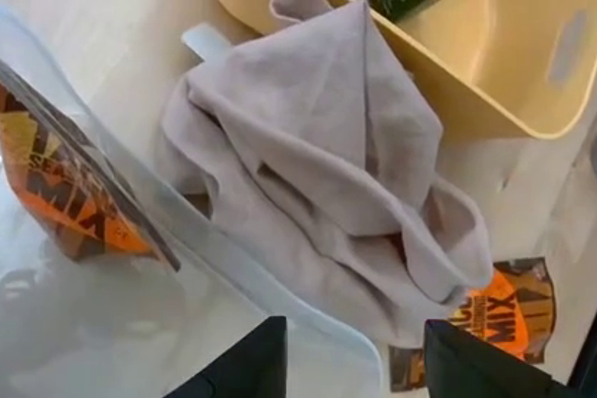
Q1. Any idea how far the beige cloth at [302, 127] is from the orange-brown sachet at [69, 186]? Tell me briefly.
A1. The distance is about 9.1 cm.

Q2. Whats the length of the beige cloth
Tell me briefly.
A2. It comes to about 15.7 cm.

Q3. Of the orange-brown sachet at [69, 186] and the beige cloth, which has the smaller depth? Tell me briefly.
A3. The orange-brown sachet sits closer.

